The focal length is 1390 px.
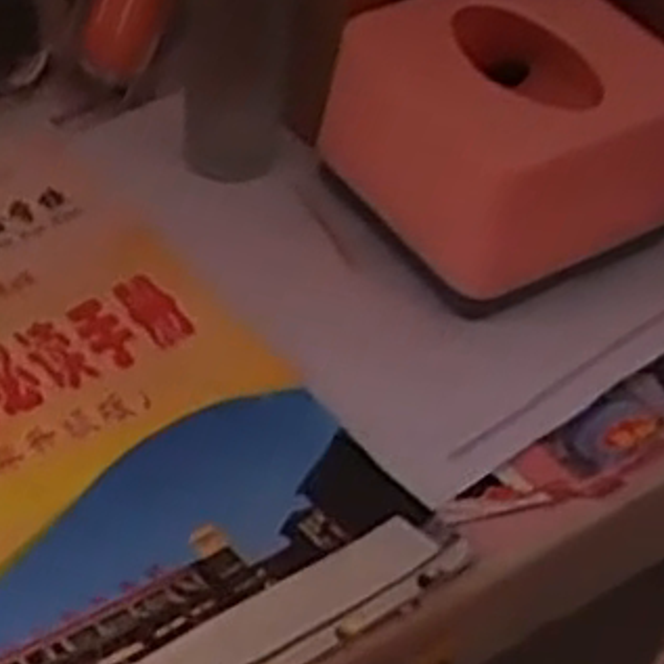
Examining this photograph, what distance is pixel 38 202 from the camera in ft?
1.97

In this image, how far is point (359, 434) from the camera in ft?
1.71

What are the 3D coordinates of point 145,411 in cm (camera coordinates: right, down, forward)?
(-7.0, 3.0, 52.1)

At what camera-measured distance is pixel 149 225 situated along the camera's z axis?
59.9cm

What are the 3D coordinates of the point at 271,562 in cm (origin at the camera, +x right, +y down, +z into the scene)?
(-2.1, 7.9, 47.2)

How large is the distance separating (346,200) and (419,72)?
0.215ft

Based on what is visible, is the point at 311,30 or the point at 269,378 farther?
the point at 311,30

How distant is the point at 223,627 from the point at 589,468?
160 mm

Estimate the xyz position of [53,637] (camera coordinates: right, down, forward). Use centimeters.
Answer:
(-9.0, 9.9, 43.6)

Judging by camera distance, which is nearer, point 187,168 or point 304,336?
point 304,336

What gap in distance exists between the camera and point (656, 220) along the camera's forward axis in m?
0.61

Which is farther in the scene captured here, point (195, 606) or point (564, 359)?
point (564, 359)

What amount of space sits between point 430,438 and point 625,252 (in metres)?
0.14

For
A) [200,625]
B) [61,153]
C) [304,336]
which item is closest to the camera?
[200,625]

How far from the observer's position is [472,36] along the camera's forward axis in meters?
0.62

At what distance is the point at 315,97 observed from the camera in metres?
0.66

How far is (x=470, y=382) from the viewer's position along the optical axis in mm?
547

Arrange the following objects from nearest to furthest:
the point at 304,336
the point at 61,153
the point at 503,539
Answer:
the point at 503,539 < the point at 304,336 < the point at 61,153

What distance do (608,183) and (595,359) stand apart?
0.229 feet

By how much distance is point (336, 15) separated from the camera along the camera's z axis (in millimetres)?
629

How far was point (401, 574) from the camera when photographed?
1.540 feet

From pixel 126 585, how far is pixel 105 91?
0.933 ft

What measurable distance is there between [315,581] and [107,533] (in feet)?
0.24
